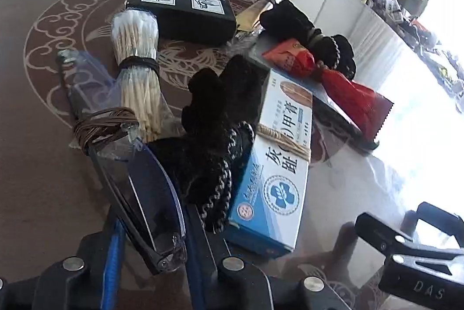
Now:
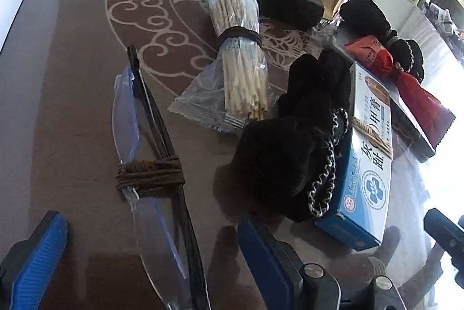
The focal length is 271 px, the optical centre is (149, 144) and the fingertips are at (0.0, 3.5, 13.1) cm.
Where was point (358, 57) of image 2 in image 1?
[277, 64]
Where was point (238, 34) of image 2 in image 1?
[131, 63]
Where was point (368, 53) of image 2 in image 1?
[286, 58]
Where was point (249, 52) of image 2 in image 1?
[142, 79]
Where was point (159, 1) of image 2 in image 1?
[72, 42]
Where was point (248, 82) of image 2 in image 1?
[138, 109]
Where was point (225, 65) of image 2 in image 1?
[119, 96]
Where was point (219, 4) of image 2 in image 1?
[119, 36]
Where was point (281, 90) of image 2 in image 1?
[181, 111]
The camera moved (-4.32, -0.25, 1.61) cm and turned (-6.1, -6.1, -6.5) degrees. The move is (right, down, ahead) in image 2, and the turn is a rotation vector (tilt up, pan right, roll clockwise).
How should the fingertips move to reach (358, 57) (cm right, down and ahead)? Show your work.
Same point in image 1: (277, 64)
Lens distortion: too large to triangulate
Estimated depth ≈ 18.1 cm
Right of the camera ≈ 19.0 cm
Down from the camera ≈ -7.8 cm
From the fingertips = (right, down, depth) − fingertips = (19.0, -7.8, 18.1) − (0.0, 3.5, 13.1) = (19.0, -11.3, 5.0) cm
If I closed now, would that point be between the fingertips? no
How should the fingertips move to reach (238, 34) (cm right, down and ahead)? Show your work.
Same point in image 1: (131, 63)
Lens distortion: too large to triangulate
Estimated depth ≈ 15.4 cm
Right of the camera ≈ 5.6 cm
Down from the camera ≈ -6.9 cm
From the fingertips = (right, down, depth) − fingertips = (5.6, -6.9, 15.4) − (0.0, 3.5, 13.1) = (5.6, -10.4, 2.3) cm
If I closed now, would that point be between the fingertips? no
